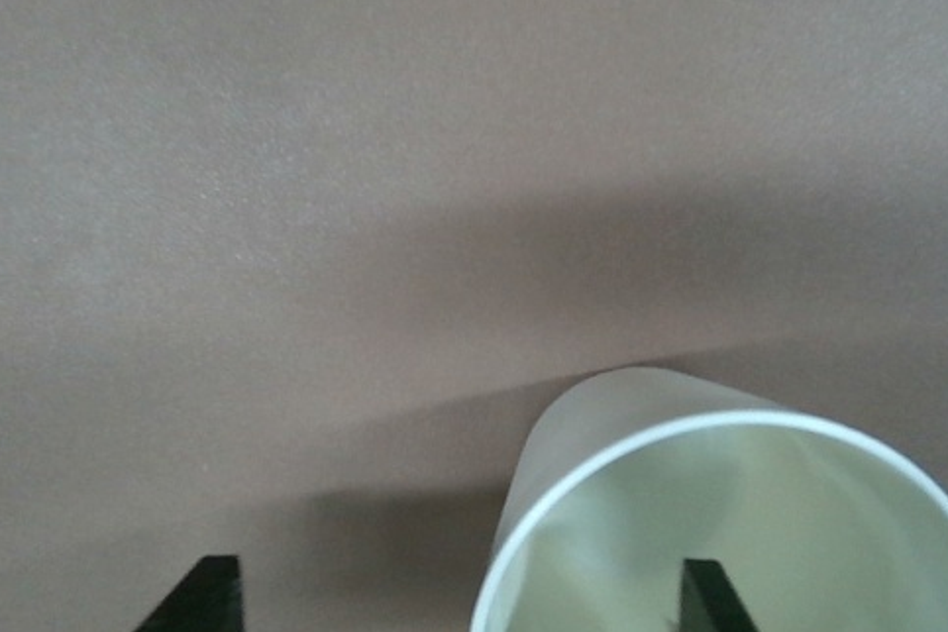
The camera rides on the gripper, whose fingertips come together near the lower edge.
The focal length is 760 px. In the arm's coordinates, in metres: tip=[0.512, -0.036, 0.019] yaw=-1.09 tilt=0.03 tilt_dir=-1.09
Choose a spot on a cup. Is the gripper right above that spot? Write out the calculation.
Cup: pixel (652, 468)
Spot straight below the gripper: (464, 553)
Gap right in the picture ≈ 0.047 m
Gap up in the picture ≈ 0.022 m
Picture right, in the arm's axes = (cos(yaw), sin(yaw)) = (cos(-1.09), sin(-1.09)) = (0.462, -0.887)
Picture up, in the arm's axes = (-sin(yaw), cos(yaw)) = (0.887, 0.462)
Move = gap right × picture right + gap up × picture up = 0.047 × (0.462, -0.887) + 0.022 × (0.887, 0.462) = (0.041, -0.032) m
Goal = tip + move = (0.512, -0.036) + (0.041, -0.032) = (0.553, -0.068) m
Length of the move = √(0.041² + (-0.032)²) = 0.052 m
Lined up (within 0.02 m)? 0.052 ≥ 0.02, so no
